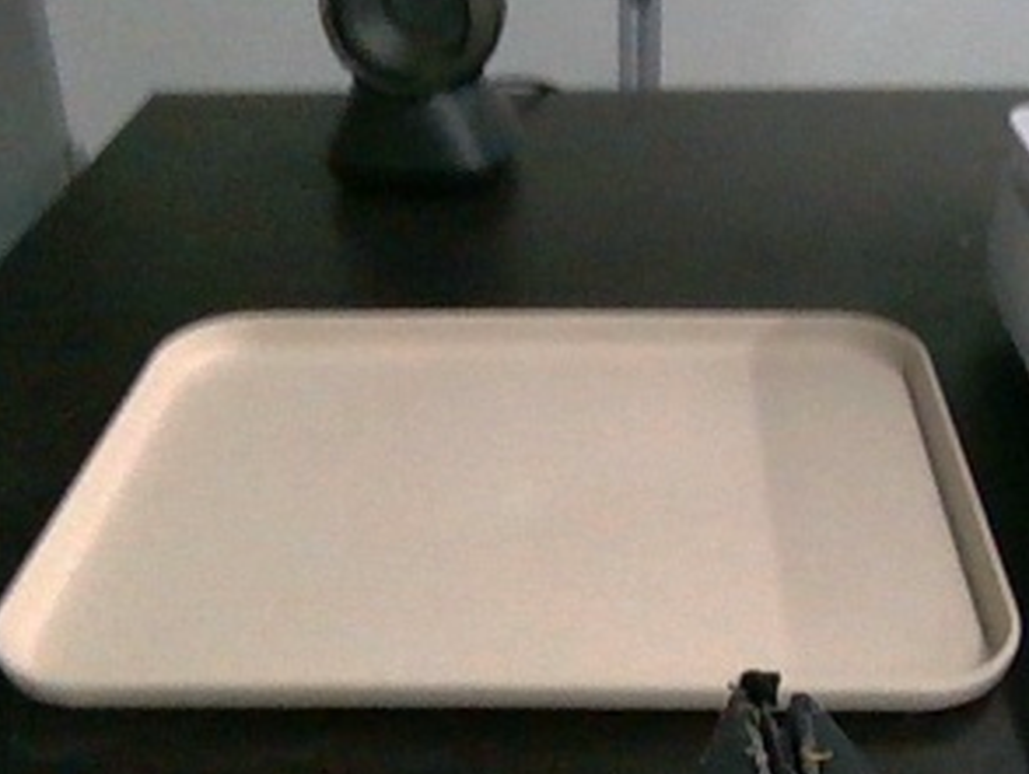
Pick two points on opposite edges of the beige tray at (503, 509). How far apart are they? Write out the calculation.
Actual span ≈ 30.3 cm
Opposite edges: (61, 509), (978, 509)
Span in the image = 978 - 61 = 917 px
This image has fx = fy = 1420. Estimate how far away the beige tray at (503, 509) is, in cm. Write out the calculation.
Distance from the camera = focal length × actual span / span in the image = 1420 × 30.3 / 917 = 46.9 cm
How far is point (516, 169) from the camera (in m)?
0.75
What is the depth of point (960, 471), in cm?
47.6
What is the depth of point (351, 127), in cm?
72.3
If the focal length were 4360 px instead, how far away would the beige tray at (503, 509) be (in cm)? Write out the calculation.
Distance from the camera = focal length × actual span / span in the image = 4360 × 30.3 / 917 = 144.1 cm
